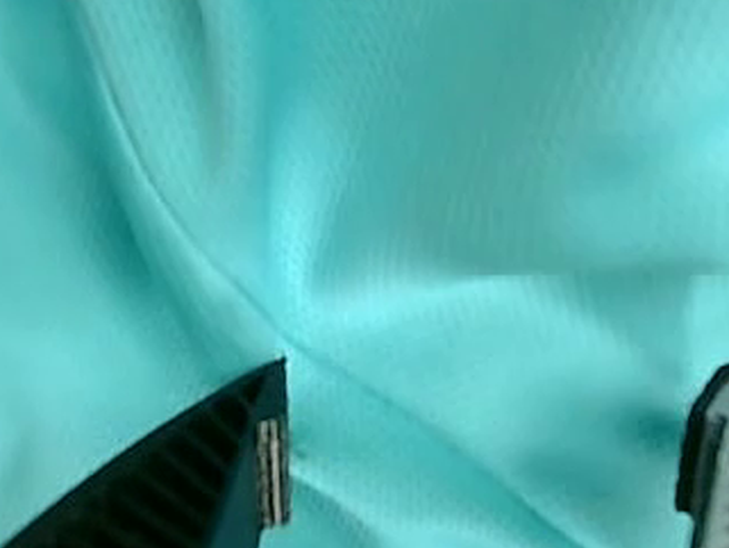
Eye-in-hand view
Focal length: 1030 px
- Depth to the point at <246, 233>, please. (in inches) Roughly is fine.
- 5 in.
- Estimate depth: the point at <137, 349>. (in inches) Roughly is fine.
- 5 in.
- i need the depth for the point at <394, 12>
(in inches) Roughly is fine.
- 4 in.
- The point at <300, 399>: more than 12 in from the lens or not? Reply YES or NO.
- NO.
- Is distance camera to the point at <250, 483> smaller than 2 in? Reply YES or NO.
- NO.
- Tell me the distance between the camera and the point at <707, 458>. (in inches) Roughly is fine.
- 4 in.
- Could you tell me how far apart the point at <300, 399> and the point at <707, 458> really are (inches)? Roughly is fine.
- 2 in.
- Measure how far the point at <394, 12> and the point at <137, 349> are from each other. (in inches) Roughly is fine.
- 2 in.
